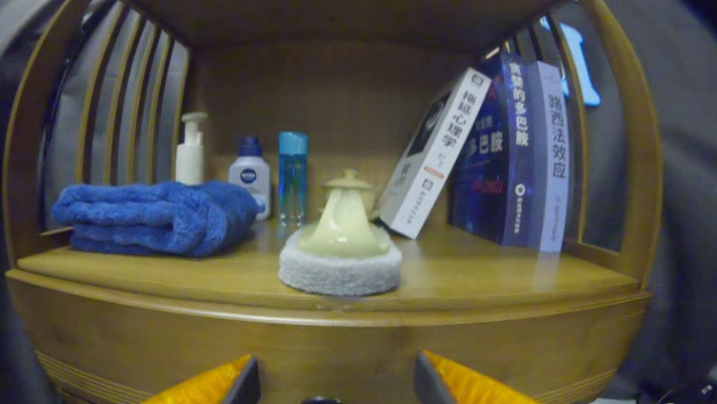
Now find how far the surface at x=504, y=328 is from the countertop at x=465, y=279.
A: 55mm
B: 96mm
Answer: A
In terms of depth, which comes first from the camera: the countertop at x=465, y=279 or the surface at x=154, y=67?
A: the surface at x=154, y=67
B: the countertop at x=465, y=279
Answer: B
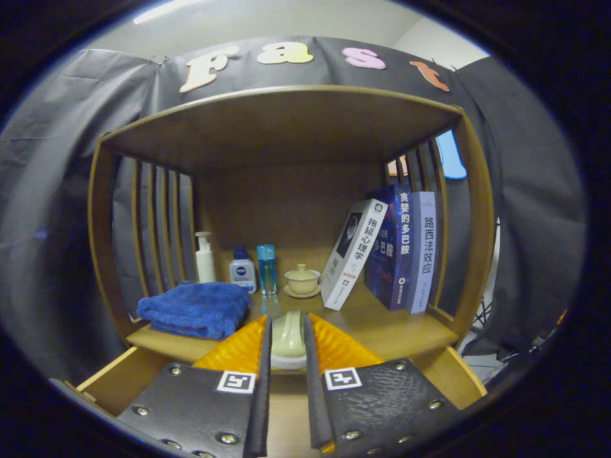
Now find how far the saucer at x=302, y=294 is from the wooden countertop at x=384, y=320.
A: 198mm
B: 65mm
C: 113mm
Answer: A
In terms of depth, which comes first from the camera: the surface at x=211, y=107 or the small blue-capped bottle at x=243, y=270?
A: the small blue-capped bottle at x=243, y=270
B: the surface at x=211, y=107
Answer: B
